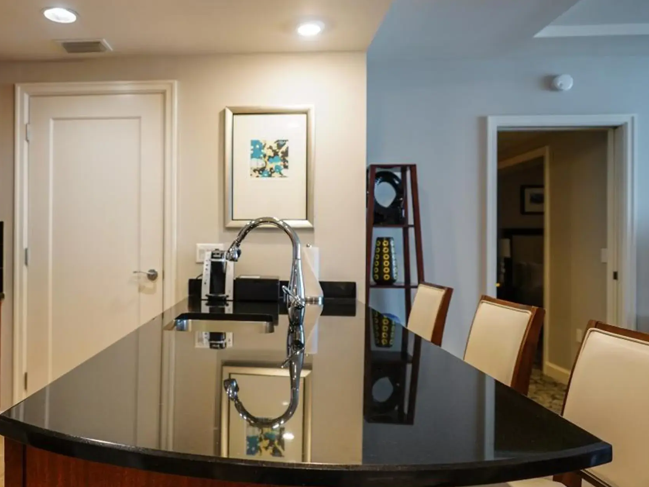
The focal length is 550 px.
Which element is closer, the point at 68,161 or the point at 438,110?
the point at 68,161

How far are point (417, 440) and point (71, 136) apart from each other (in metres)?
2.93

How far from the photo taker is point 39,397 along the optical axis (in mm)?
762

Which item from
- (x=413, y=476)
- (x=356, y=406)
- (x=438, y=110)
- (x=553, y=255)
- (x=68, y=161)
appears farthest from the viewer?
(x=553, y=255)

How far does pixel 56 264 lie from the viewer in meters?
2.97

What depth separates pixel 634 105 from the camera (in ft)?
13.1

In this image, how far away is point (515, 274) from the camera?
22.3 ft

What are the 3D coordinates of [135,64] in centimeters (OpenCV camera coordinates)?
(-106, -100, 305)

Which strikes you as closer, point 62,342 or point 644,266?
point 62,342

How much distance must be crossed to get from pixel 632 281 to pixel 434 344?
2715mm

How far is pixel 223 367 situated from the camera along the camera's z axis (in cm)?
105

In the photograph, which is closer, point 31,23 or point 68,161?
point 31,23

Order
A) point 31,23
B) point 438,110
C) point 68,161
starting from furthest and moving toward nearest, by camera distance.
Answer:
point 438,110 > point 68,161 > point 31,23

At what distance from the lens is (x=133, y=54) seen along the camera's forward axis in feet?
9.89

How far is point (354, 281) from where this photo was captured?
3.08 metres

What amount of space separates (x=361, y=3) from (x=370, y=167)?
1162 millimetres

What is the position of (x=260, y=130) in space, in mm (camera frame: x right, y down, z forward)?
(-363, -609, 3064)

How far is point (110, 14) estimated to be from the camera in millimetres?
2495

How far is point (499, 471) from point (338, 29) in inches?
99.9

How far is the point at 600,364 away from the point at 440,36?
265 cm

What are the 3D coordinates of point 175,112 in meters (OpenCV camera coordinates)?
(-0.83, -0.72, 3.03)

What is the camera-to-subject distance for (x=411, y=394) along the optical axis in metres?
0.91

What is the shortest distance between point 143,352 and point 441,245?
286 cm
